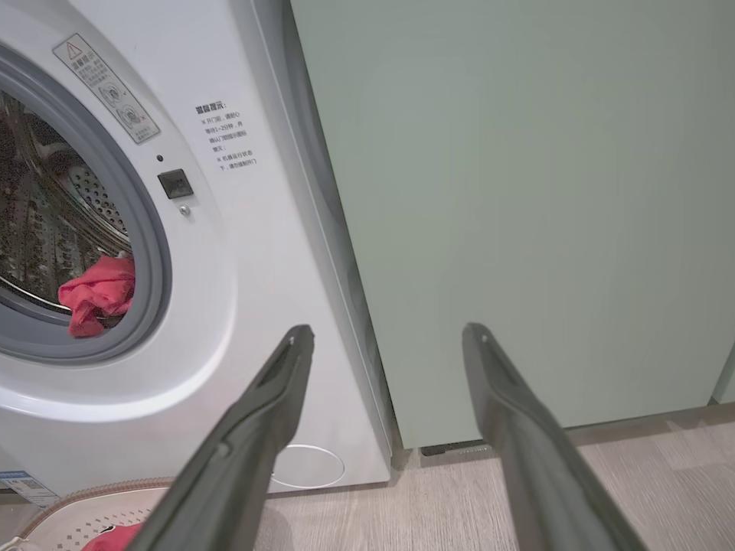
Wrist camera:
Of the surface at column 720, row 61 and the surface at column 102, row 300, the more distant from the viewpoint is the surface at column 102, row 300.
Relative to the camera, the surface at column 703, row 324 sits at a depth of 40.3 cm.
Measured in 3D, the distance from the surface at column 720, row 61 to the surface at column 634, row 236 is 15.0 cm.
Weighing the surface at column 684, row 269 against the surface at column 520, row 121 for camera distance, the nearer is the surface at column 520, row 121.
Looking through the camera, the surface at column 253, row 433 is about 7.3 cm away.
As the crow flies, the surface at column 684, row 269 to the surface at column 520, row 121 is 24.5 cm.
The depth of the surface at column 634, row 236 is 35.3 cm.
